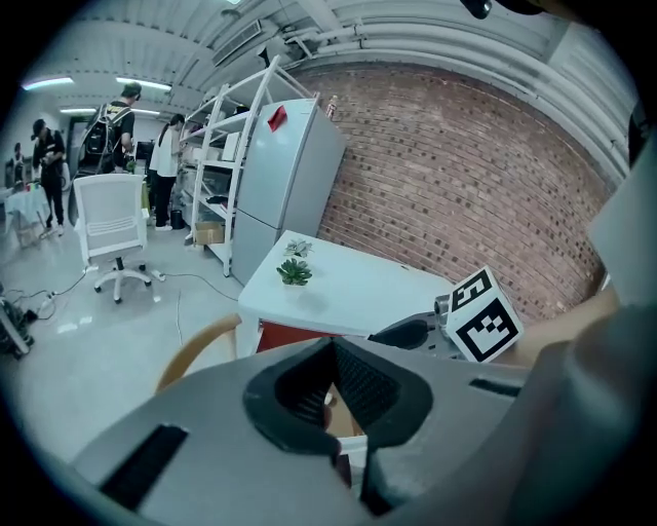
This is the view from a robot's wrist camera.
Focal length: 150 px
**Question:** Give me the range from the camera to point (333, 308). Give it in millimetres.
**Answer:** 360

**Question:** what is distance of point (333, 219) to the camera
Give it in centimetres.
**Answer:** 142.8

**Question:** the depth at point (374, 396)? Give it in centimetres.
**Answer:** 6.3

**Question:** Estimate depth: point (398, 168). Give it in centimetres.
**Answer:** 107.5

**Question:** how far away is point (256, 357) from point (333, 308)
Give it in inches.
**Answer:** 11.6

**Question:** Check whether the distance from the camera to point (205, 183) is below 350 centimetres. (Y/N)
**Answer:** Y

